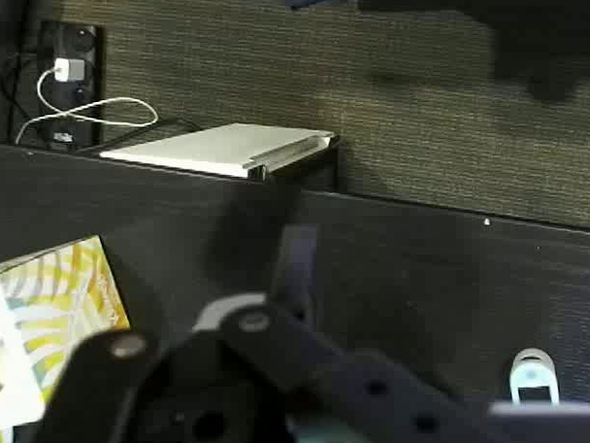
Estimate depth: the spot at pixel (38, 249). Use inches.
27.7 inches
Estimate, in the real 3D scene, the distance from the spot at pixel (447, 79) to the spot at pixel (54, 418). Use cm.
126.7 centimetres
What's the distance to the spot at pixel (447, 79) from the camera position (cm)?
129.1 centimetres
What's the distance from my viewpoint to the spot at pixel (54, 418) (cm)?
9.9 centimetres
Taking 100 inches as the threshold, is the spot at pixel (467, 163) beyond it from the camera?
no
